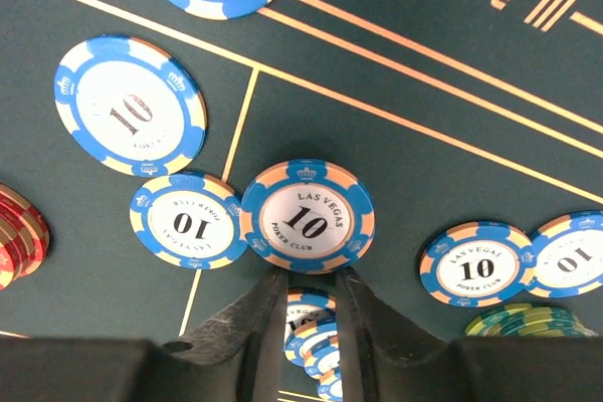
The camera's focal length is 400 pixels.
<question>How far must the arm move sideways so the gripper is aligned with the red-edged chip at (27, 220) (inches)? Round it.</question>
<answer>4 to the left</answer>
